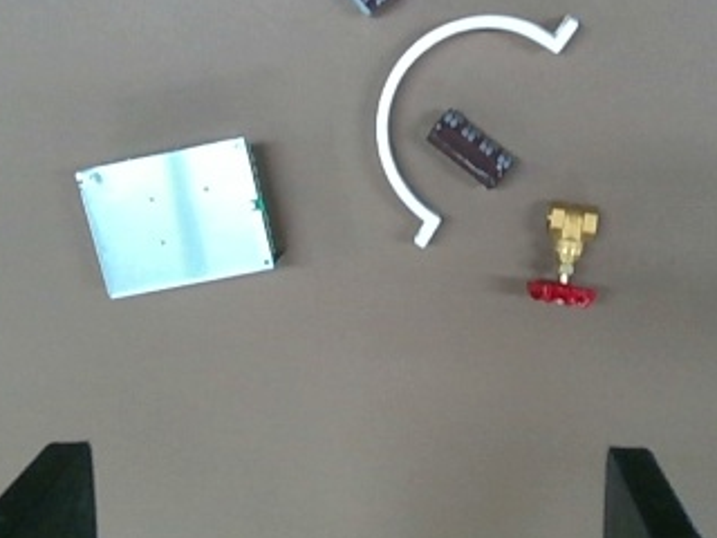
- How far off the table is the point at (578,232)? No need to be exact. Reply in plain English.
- Measured up from the table, the point at (578,232) is at 24 millimeters.
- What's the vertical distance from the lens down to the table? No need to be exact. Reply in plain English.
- The camera is 648 millimeters above the table.
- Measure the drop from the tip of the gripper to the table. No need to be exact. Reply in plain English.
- To bring its tips level with the table, the hand must descend 496 millimeters.
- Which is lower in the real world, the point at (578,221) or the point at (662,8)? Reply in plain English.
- The one that's lower is the point at (662,8).
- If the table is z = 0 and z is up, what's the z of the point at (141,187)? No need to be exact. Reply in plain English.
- Measured up from the table, the point at (141,187) is at 32 millimeters.
